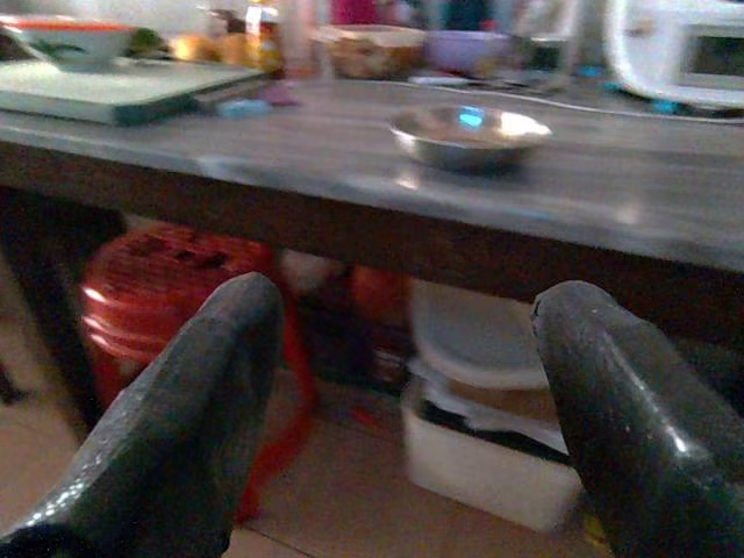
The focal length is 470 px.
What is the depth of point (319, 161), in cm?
40.4
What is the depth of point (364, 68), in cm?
73.3
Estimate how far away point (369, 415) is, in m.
1.069
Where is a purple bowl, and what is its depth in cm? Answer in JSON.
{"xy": [453, 51], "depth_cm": 75.0}
